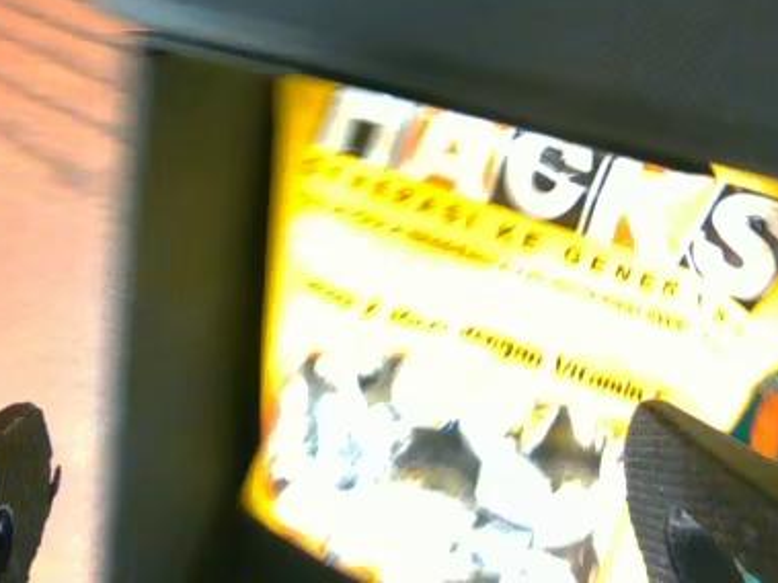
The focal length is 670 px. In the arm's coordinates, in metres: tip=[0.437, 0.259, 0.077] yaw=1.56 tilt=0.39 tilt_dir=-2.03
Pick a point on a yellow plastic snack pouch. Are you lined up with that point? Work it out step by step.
Yellow plastic snack pouch: pixel (528, 282)
Where the gripper would land: (413, 314)
Error right in the image ≈ 0.023 m
Error up in the image ≈ 0.010 m
Image right, in the arm's axes = (cos(yaw), sin(yaw)) = (cos(1.56), sin(1.56)) = (0.011, 1.000)
Image up, in the arm's axes = (-sin(yaw), cos(yaw)) = (-1.000, 0.011)
Move = error right × image right + error up × image up = 0.023 × (0.011, 1.000) + 0.010 × (-1.000, 0.011) = (-0.010, 0.023) m
Target = tip + move = (0.437, 0.259) + (-0.010, 0.023) = (0.427, 0.282) m
Distance to move = √((-0.010)² + 0.023²) = 0.025 m
Lined up (within 0.02 m)? 0.025 ≥ 0.02, so no
